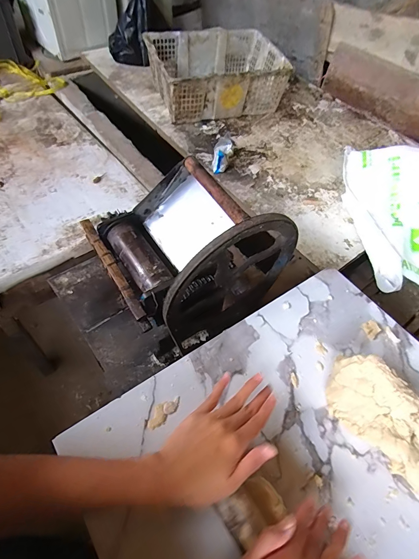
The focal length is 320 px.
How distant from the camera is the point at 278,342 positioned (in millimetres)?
474

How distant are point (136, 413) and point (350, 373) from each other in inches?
10.78

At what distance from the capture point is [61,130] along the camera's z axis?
1.126m

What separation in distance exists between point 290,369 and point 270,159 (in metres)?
0.849

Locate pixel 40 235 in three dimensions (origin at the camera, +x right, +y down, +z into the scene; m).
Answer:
(-0.455, -0.117, 0.857)

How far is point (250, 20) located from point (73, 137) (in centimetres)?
112.2

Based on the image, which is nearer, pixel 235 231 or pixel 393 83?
pixel 235 231

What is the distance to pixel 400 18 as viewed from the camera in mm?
1106

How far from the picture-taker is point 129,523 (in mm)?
335

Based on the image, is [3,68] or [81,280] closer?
[81,280]

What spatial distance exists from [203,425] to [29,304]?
74.4 cm

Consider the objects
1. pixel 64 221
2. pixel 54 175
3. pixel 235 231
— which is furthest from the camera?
pixel 54 175

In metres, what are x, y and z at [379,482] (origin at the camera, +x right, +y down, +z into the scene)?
(0.199, 0.238, 0.374)

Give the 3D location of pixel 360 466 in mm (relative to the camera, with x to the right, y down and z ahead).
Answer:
(181, 224, 383)

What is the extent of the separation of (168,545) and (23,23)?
2076 mm

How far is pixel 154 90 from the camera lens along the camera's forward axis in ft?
4.164

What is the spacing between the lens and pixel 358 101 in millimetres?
1346

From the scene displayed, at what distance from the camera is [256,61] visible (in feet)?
4.332

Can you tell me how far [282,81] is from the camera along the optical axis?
1.156m

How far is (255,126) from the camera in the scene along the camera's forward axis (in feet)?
3.903

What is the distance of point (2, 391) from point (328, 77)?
1.871 metres

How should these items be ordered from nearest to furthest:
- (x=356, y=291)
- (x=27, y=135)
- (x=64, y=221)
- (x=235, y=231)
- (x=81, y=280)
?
(x=235, y=231)
(x=356, y=291)
(x=81, y=280)
(x=64, y=221)
(x=27, y=135)
